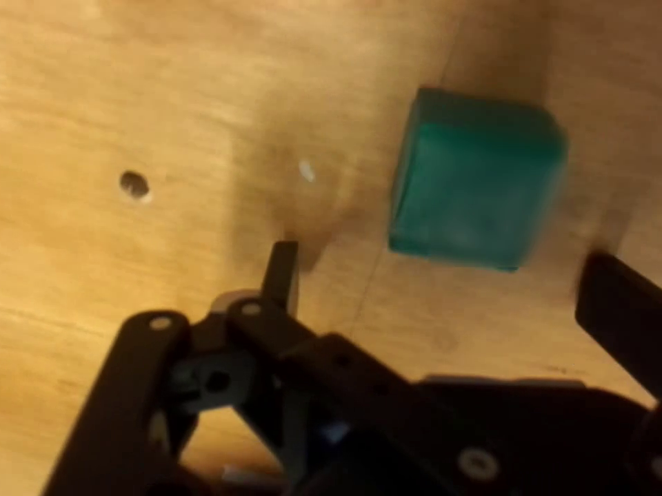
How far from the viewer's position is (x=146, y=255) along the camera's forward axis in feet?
0.526

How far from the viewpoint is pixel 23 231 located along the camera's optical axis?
0.521ft

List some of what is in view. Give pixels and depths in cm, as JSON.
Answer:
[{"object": "green block", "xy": [476, 187], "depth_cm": 11.5}]

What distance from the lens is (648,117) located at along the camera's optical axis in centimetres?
13.1

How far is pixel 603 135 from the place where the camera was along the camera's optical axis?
5.28 inches

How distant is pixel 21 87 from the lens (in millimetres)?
136

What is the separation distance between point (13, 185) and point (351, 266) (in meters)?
0.107

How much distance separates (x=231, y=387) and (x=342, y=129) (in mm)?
73

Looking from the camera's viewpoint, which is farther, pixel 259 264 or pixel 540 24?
pixel 259 264

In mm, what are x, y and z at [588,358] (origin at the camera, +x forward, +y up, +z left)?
(170, -36, -85)

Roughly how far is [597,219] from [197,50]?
4.66 inches

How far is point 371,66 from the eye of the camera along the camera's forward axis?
0.430 feet

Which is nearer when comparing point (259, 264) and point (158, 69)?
point (158, 69)

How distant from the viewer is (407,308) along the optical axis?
16.6 cm

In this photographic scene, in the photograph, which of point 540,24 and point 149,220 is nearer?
point 540,24

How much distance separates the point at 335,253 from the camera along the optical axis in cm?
15.7

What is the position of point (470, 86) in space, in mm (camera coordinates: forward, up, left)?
(130, 41, -35)

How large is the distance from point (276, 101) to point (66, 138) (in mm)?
63
